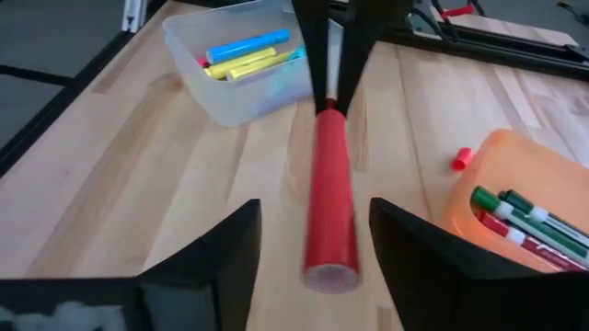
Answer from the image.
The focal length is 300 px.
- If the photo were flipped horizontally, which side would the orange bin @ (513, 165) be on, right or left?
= left
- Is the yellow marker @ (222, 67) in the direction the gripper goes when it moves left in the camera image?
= yes
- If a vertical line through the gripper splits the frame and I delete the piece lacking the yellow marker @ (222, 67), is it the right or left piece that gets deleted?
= right
